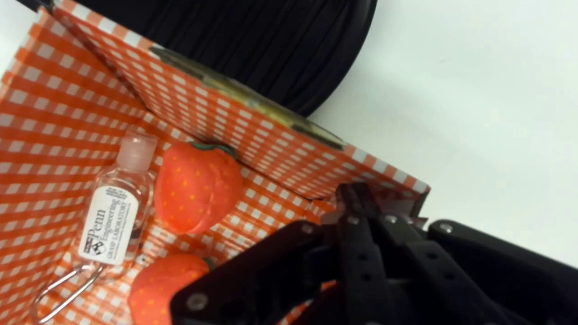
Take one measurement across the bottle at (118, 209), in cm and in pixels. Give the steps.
True size ≈ 13.0 cm
Opposite edges: (74, 298), (155, 138)
Size in pixels = √((155 - 74)² + (298 - 138)²) = 179 px
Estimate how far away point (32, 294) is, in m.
0.227
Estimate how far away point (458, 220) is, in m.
0.247
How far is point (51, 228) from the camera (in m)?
0.206
